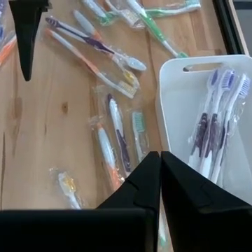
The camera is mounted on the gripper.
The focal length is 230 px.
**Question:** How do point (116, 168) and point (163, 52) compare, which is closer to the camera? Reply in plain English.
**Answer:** The nearer to the camera, of point (116, 168) and point (163, 52), is point (116, 168).

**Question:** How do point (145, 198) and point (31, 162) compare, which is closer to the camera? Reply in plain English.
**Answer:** The nearer to the camera, of point (145, 198) and point (31, 162), is point (145, 198).

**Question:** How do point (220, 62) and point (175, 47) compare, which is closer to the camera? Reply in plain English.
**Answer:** The nearer to the camera, of point (220, 62) and point (175, 47), is point (220, 62).

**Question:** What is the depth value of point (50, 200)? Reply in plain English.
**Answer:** Seen from the camera, point (50, 200) lies at a depth of 30.1 cm.

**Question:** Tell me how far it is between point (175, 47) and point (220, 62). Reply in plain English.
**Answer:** Going straight from point (175, 47) to point (220, 62) covers 10.7 cm.

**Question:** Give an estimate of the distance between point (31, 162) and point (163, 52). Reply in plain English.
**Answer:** The vector from point (31, 162) to point (163, 52) has a length of 26.3 cm.

